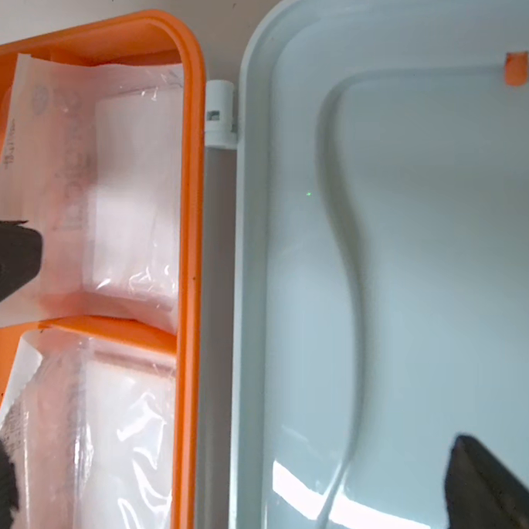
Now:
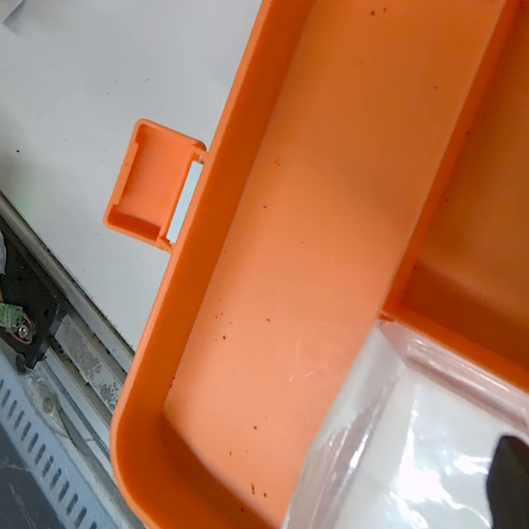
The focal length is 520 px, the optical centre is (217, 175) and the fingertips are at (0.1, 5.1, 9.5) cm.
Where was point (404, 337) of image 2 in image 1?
[78, 341]
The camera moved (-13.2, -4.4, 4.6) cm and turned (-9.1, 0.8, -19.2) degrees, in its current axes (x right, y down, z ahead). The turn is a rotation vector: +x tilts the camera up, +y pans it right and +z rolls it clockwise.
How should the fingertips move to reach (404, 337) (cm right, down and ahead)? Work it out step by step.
Same point in image 1: (78, 341)
Lens distortion: small
Corrected for the turn = (78, 341) rotated by (9.1, -0.8, 19.2) degrees = (42, 202)
Disparity in x = 42 − 404 = -362 px
Pixels from centre = 42 − 217 = -175 px
Depth = (focal length × move right − pixels from centre × move ahead) ÷ disparity = (520 × (-13.2) − (-175) × 4.6) ÷ (-362) = (-6864 − (-805)) ÷ (-362) = -6059 ÷ (-362) = 16.7 cm
Right of the camera ≈ 6.0 cm
Down from the camera ≈ 4.8 cm
Offset = (right, down, depth) − fingertips = (6.0, 4.8, 16.7) − (0.1, 5.1, 9.5) = (5.9, -0.3, 7.2) cm
Would the fingertips close on that exact spot? no
